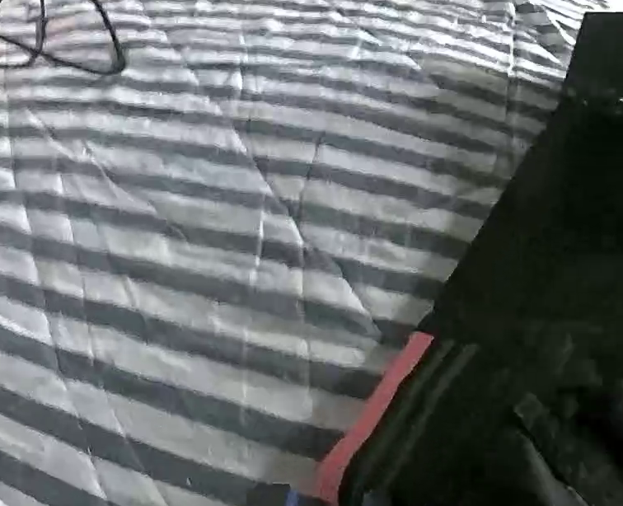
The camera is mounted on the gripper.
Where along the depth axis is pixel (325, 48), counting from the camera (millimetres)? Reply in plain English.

Looking through the camera, pixel (325, 48) is about 287 mm away.

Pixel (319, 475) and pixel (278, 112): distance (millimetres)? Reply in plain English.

In the real scene, pixel (319, 475) and pixel (278, 112) are separated by 178 mm, point to point.

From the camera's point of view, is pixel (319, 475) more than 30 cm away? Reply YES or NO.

NO

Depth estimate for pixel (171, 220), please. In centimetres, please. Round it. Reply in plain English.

The distance from the camera to pixel (171, 220) is 21 cm.

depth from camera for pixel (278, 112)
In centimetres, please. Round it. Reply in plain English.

The distance from the camera to pixel (278, 112) is 25 cm.

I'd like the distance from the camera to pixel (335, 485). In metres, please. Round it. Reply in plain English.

From the viewpoint of this photo, pixel (335, 485) is 0.13 m away.

